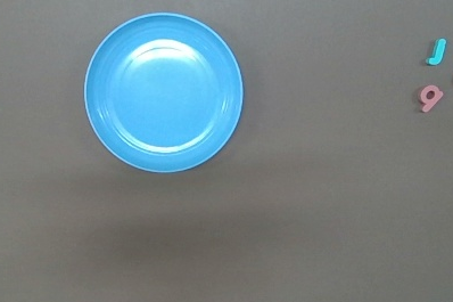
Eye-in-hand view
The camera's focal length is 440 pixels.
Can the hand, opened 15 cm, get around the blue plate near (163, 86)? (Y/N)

N.

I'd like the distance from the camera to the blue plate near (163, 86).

Roughly 564 mm from the viewpoint.

